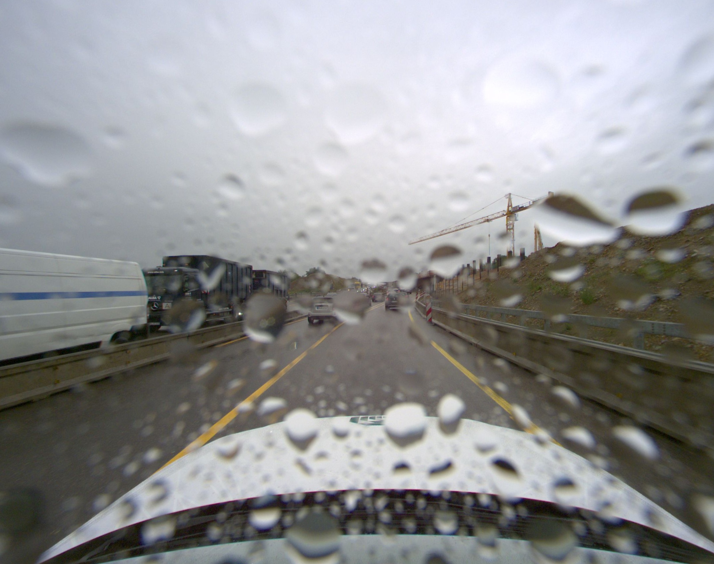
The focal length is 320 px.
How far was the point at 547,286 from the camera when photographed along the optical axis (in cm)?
1662

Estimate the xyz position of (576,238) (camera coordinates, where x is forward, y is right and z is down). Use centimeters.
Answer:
(2156, 1517, -290)

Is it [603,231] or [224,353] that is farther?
[603,231]

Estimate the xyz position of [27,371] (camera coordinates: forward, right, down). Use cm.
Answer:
(506, -498, 135)

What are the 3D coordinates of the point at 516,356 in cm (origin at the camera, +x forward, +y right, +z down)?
(685, 352, 162)

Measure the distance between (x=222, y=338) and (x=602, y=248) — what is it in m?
18.7

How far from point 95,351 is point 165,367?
136 centimetres

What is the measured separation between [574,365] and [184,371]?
296 inches

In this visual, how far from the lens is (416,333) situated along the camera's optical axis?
16.2 metres

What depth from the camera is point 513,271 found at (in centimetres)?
2567

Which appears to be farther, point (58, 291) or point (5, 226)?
point (58, 291)

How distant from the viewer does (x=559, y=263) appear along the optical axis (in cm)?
1894

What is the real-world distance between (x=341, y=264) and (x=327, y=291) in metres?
20.7

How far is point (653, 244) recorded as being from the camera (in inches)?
515

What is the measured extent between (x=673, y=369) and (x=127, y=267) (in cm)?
1040

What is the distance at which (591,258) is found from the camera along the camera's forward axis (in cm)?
1570

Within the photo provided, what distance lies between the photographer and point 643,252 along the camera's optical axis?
13113 millimetres

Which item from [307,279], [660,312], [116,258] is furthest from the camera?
[307,279]

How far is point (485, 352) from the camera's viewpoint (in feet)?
27.1

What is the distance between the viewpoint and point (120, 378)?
671cm

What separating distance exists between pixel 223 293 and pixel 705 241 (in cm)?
2109

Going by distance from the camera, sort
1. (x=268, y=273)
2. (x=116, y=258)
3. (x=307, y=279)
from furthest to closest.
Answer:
(x=268, y=273) > (x=307, y=279) > (x=116, y=258)

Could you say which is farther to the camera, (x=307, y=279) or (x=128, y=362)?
(x=307, y=279)
